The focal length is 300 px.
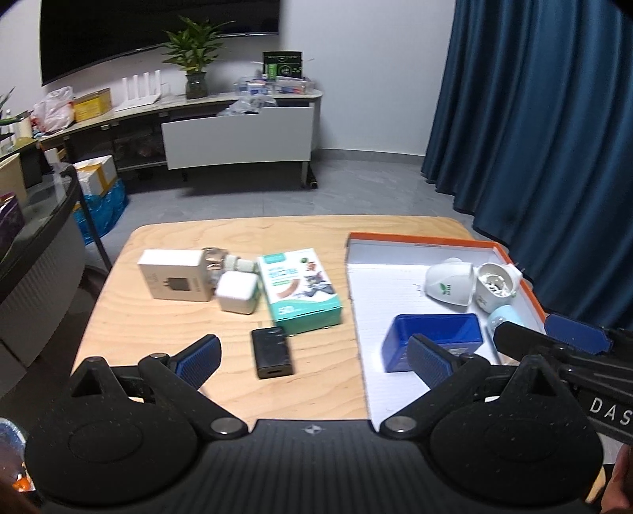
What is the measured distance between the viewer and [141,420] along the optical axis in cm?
5.3

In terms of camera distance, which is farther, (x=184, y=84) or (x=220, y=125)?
(x=184, y=84)

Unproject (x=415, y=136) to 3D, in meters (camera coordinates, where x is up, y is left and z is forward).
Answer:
(0.815, -0.612, 1.573)

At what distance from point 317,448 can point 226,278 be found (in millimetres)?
278

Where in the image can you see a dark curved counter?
[40,237]

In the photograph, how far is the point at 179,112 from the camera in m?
0.993

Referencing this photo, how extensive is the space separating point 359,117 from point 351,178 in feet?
1.261

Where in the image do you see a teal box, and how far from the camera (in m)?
[301, 293], 0.296 m

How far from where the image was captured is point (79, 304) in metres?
0.735

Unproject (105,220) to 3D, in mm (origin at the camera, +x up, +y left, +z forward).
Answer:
(211, 848, 976)

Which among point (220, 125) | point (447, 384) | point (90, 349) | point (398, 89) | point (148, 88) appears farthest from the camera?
point (398, 89)

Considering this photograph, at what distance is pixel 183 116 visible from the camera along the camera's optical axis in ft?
3.307

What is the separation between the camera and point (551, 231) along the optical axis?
0.803 meters

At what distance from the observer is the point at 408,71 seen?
1.282 meters

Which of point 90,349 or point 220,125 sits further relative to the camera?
point 220,125

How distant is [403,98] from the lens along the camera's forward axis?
1.401 metres

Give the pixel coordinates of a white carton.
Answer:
(174,278)

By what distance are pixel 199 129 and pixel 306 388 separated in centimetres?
104.6

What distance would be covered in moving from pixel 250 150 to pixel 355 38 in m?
0.853

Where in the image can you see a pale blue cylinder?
(505, 316)

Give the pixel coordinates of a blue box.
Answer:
(435, 336)

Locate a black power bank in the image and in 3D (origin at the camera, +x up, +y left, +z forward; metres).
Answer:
(273, 352), at (-0.072, 0.036, 0.256)

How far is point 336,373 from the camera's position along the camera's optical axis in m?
0.265
